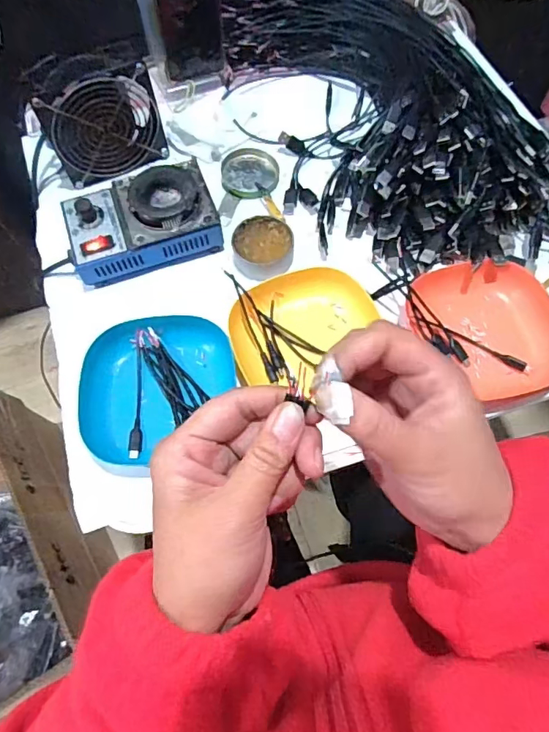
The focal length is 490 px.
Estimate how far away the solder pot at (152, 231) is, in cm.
51.0
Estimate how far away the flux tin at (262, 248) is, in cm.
51.3
